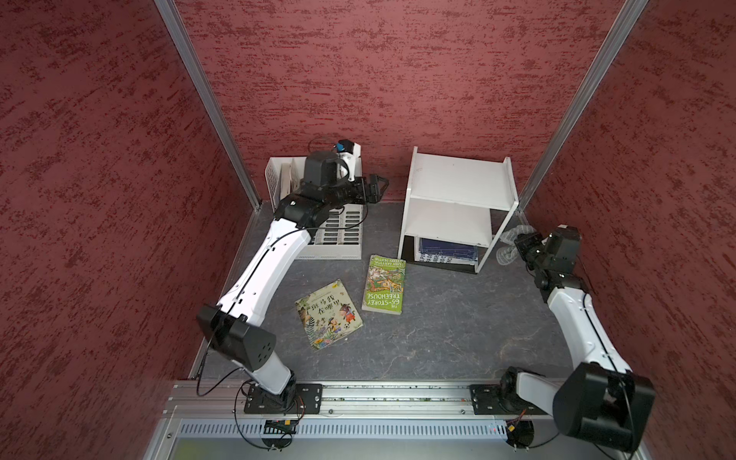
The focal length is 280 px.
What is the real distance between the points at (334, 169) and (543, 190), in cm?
95.4
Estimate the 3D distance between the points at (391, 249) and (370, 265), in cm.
13.0
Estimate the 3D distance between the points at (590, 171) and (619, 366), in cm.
67.9
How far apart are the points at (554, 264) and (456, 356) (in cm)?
39.9
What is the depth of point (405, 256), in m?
1.04
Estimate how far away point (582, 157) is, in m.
0.92
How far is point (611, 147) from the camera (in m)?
0.80
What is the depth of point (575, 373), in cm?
43.3
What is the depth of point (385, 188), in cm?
68.7
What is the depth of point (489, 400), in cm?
74.9
